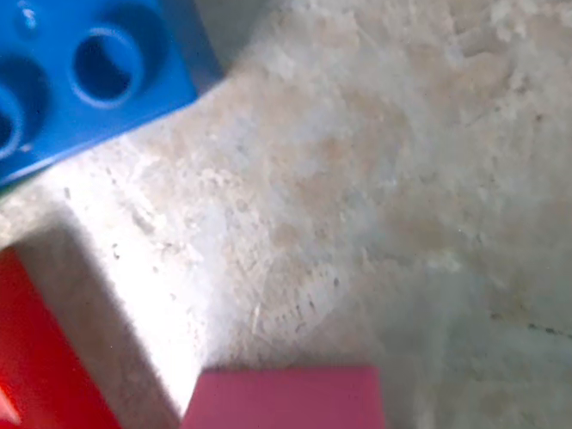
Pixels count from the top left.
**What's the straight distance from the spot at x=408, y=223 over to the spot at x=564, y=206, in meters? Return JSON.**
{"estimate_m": 0.024}

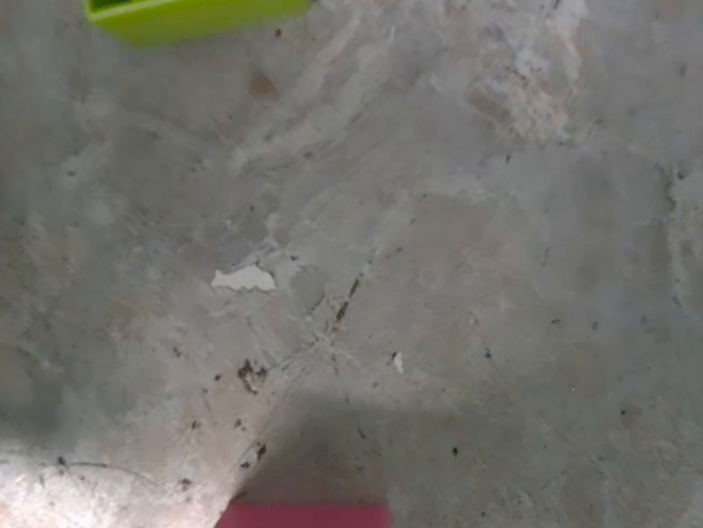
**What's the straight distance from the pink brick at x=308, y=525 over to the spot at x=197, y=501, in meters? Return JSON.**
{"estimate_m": 0.023}

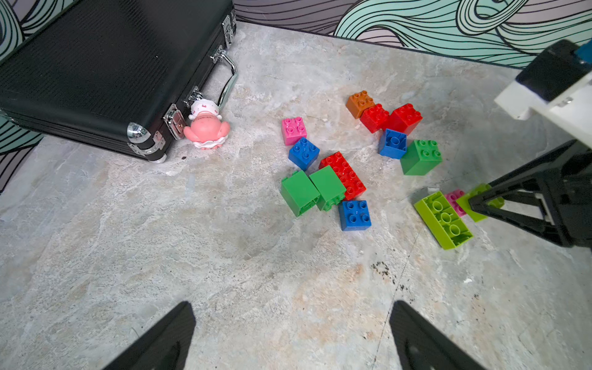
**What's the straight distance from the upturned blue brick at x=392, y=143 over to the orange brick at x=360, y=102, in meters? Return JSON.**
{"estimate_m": 0.083}

